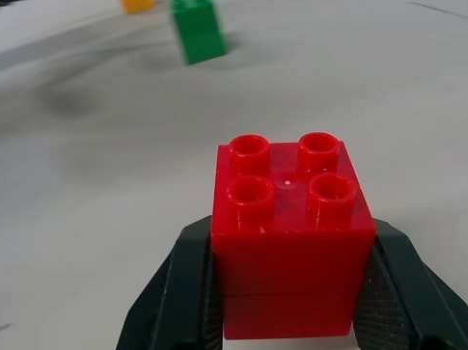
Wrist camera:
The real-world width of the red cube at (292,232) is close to 3.0 centimetres.
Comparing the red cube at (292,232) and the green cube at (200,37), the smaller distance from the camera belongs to the red cube.
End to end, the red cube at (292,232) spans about 4.4 centimetres.
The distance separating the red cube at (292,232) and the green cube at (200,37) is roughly 22.0 centimetres.
